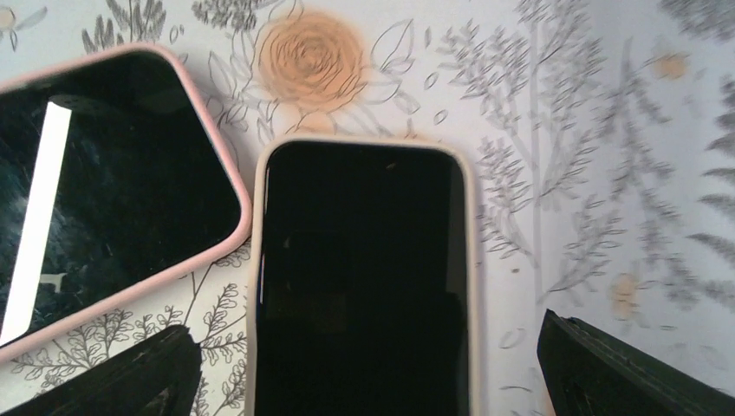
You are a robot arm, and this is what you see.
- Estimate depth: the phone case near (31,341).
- about 10.5 centimeters
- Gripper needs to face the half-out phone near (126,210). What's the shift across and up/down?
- 7.8 centimeters to the left, then 2.3 centimeters up
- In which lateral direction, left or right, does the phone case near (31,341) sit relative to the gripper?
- left
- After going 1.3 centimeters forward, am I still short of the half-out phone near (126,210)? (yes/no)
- yes
